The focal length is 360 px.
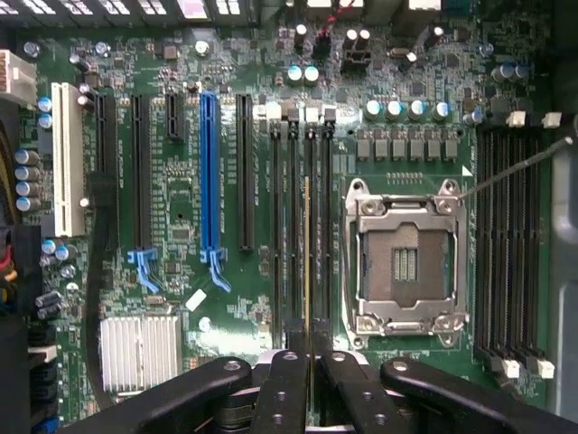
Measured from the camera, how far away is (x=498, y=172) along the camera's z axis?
0.214m

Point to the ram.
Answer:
(307, 272)

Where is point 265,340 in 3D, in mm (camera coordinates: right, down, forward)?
(-14, 73, 218)

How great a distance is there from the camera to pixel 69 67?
0.691ft

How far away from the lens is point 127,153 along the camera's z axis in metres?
0.214

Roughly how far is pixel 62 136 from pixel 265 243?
13.1cm

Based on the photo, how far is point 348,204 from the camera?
215 millimetres

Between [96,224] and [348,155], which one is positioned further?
[348,155]

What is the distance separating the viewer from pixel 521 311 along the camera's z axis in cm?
21.6

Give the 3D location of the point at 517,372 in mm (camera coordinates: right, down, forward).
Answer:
(131, 86, 201)

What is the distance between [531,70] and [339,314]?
190mm

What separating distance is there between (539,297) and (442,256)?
0.224ft

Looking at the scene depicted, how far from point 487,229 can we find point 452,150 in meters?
0.053

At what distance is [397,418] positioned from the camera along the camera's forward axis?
0.076 m

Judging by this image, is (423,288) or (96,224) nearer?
(96,224)

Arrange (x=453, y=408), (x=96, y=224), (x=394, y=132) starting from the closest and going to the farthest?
(x=453, y=408), (x=96, y=224), (x=394, y=132)

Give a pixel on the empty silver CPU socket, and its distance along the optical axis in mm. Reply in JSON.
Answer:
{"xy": [406, 258], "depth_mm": 215}

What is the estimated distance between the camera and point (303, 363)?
0.348ft

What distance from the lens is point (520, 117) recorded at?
0.196 meters
